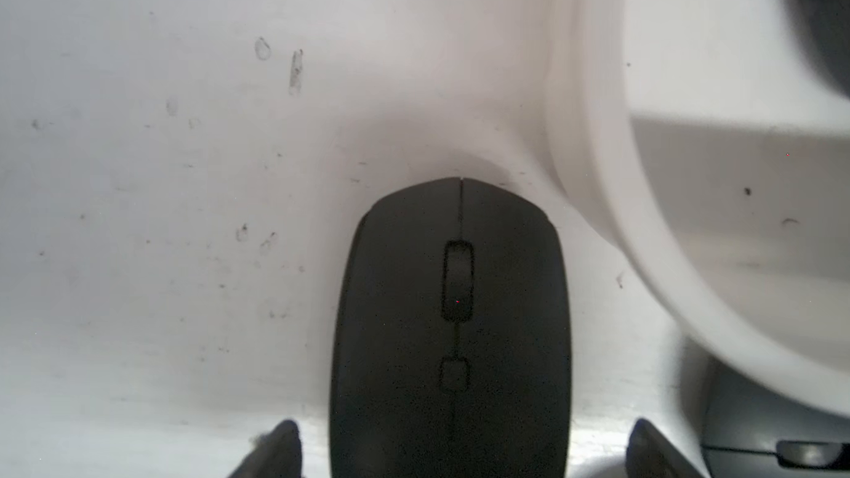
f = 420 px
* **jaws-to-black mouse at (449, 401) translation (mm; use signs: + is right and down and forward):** (-3, -10, +1)
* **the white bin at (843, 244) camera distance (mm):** 120
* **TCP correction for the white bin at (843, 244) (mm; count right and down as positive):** (+111, -24)
